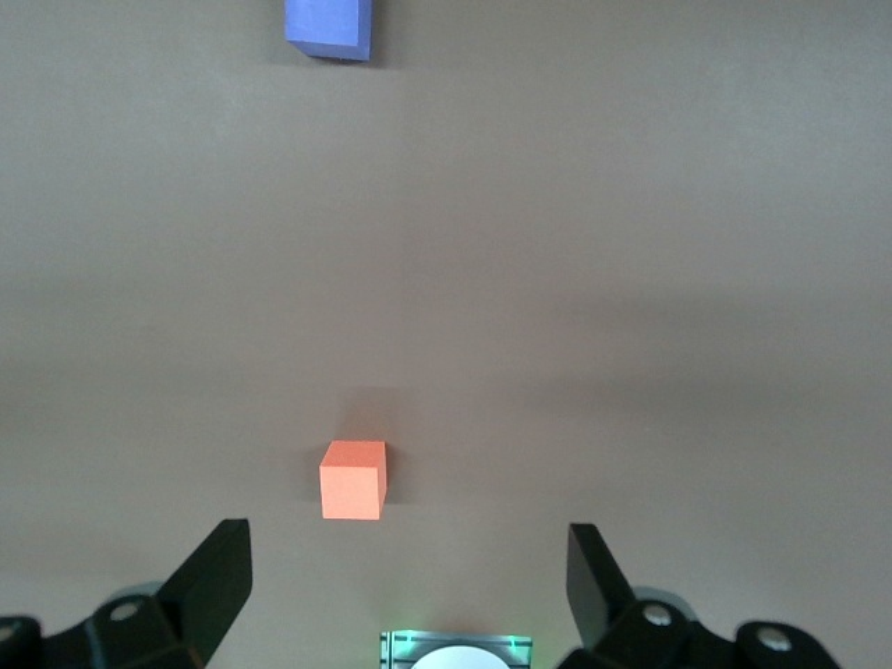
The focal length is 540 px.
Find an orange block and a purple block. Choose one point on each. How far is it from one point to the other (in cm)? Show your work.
Orange block: pixel (354, 480), depth ≈ 56.2 cm
Purple block: pixel (331, 28), depth ≈ 43.6 cm
Offset in the image plane ≈ 40.1 cm
Depth offset = 56.2 − 43.6 = 12.6 cm
Total distance = √(offset in the image plane² + depth offset²) = √(40.1² + 12.6²) = 42.0 cm
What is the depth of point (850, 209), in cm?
52.9
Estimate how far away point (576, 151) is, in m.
0.52
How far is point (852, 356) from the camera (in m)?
0.57
